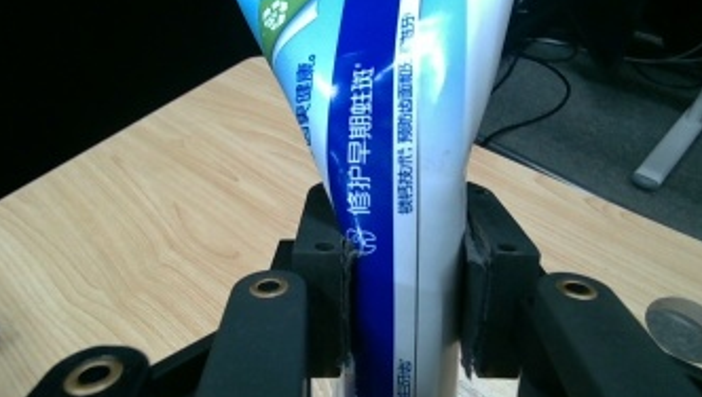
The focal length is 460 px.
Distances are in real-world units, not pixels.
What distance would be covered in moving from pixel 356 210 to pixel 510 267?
2.8cm

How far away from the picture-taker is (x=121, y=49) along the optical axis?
747 millimetres

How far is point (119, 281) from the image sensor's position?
376 millimetres

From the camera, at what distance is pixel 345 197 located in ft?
0.271

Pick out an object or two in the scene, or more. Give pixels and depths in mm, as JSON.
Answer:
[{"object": "round grey disc", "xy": [686, 328], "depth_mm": 306}, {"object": "tube", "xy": [388, 148], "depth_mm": 79}]

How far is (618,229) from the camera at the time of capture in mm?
365

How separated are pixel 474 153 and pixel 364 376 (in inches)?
15.10

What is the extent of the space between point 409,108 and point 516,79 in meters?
1.702

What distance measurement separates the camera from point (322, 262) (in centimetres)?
7.7

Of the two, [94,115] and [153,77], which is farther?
[153,77]

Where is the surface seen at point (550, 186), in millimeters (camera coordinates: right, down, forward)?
(177, -10, 404)

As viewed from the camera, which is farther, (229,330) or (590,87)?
(590,87)

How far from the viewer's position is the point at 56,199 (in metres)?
0.454

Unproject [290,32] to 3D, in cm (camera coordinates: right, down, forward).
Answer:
(-1.1, -3.1, 8.6)

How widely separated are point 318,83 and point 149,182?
421 millimetres

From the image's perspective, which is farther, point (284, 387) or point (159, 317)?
point (159, 317)

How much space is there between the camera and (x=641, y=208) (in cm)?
118.3

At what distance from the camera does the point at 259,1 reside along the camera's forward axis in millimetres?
89
